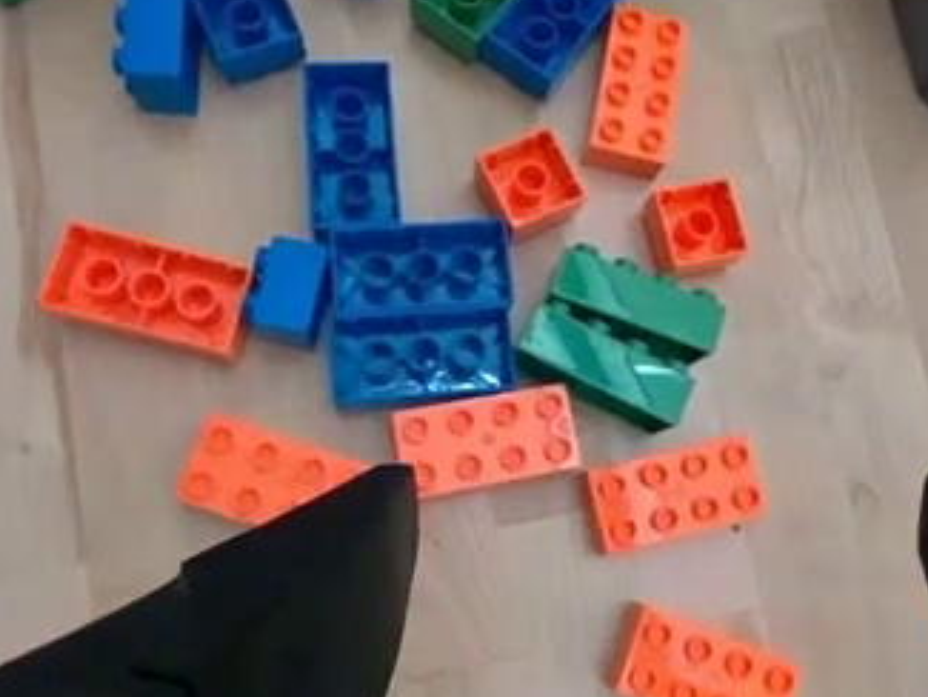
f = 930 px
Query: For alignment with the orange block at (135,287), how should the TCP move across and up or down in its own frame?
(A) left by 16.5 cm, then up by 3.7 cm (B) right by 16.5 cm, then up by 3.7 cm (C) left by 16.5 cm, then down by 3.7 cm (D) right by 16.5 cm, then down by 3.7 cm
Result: (C) left by 16.5 cm, then down by 3.7 cm
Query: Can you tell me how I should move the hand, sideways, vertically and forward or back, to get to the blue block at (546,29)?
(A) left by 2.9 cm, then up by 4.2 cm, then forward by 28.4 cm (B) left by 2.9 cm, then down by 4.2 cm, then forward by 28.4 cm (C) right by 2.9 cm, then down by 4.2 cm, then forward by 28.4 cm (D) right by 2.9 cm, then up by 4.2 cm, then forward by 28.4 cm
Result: (A) left by 2.9 cm, then up by 4.2 cm, then forward by 28.4 cm
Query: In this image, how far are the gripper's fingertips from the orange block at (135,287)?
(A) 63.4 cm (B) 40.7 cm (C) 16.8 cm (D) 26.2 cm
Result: (D) 26.2 cm
